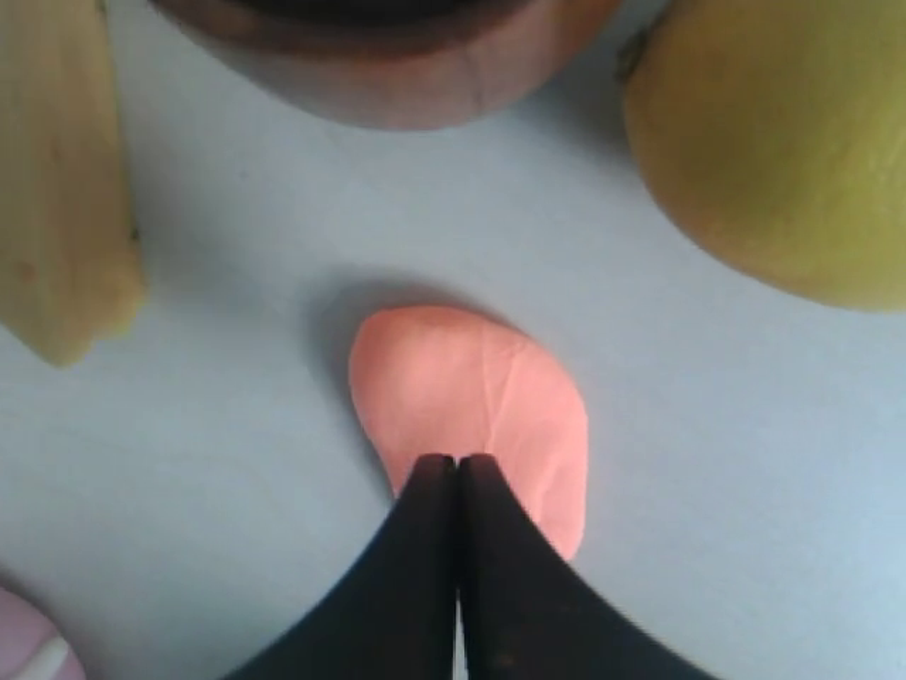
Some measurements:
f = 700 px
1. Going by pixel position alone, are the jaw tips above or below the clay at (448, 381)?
Below.
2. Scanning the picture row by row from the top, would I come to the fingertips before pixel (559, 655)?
Yes.
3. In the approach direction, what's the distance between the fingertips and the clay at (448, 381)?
~2.8 centimetres.
